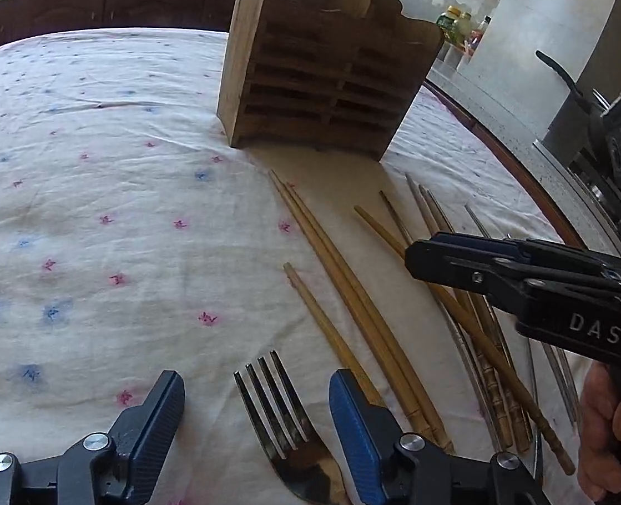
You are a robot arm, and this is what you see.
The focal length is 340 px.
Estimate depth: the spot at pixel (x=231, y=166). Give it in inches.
8.4
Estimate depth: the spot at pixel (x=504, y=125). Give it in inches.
20.7
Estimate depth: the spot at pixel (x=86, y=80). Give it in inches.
9.8
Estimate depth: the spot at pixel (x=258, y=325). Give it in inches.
5.7
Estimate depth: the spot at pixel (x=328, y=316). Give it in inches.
6.4
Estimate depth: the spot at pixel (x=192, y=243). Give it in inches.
6.3
